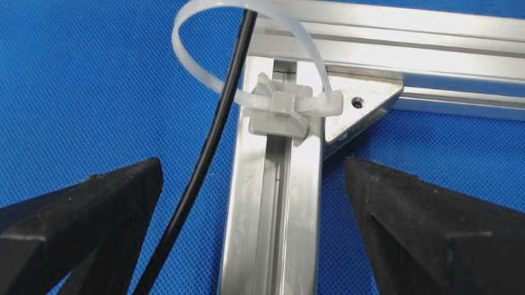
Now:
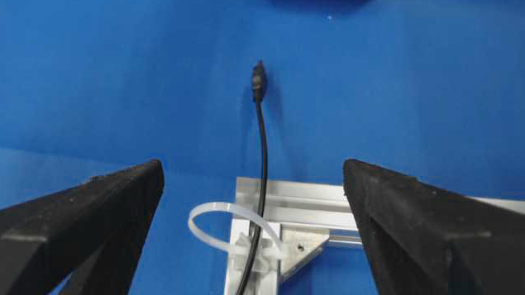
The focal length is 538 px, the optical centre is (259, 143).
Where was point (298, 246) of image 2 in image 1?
[353, 101]
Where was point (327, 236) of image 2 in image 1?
[400, 87]
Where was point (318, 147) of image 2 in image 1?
out of view
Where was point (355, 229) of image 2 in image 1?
[447, 74]
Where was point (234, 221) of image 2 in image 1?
[249, 59]
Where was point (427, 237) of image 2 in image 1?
on the gripper
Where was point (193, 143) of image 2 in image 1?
out of view
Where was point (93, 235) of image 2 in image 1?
on the gripper
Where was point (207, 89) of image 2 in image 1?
out of view
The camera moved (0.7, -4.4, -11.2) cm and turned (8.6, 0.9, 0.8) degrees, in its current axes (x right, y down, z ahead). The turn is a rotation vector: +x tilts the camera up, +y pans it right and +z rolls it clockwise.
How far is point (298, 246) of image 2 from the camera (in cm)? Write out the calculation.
Match in image 1: (353, 101)
Lens distortion: small
Without the rotation = (353, 101) rotated by (-8.6, -0.9, -0.8) degrees = (344, 181)
Disparity in y = 181 - 246 = -65 px
Pixels from centre = 181 - 143 = 38 px
Depth = (focal length * move down - pixels from centre * move ahead) / disparity = (538 * (-4.4) - 38 * (-11.2)) / (-65) = (-2367.2 - (-425.6)) / (-65) = -1941.6 / (-65) = 29.9 cm
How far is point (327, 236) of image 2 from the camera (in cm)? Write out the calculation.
Match in image 1: (400, 87)
Lens distortion: small
Without the rotation = (400, 87) rotated by (-8.6, -0.9, -0.8) degrees = (390, 166)
Disparity in y = 166 - 236 = -70 px
Pixels from centre = 166 - 143 = 23 px
Depth = (focal length * move down - pixels from centre * move ahead) / disparity = (538 * (-4.4) - 23 * (-11.2)) / (-70) = (-2367.2 - (-257.6)) / (-70) = -2109.6 / (-70) = 30.1 cm
